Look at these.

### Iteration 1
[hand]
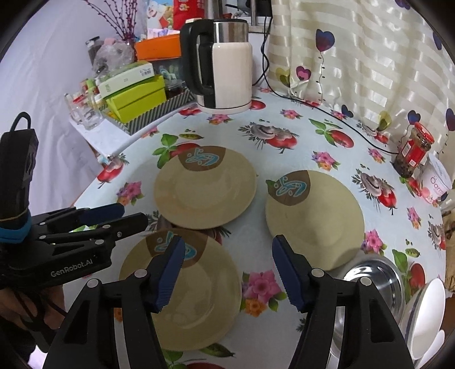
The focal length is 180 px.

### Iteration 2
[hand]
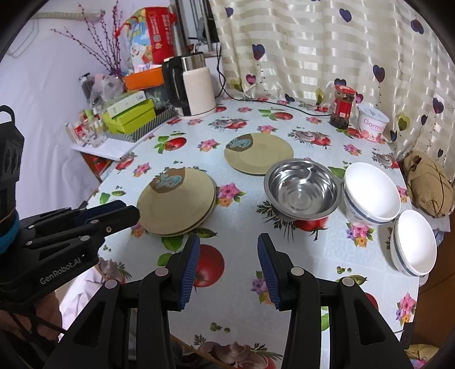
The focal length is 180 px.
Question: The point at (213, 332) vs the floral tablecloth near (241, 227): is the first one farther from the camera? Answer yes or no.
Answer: No

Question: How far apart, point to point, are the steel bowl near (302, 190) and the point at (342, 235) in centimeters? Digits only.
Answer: 11.0

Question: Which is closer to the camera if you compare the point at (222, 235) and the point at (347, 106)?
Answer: point at (222, 235)

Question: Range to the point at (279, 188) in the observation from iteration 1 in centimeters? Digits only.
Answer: 22.9

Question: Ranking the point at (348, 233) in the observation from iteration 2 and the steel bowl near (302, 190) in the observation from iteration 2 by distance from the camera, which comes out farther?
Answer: steel bowl near (302, 190) in the observation from iteration 2

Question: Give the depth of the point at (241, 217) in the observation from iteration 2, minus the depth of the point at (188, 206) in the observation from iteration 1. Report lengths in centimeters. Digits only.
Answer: 4.7

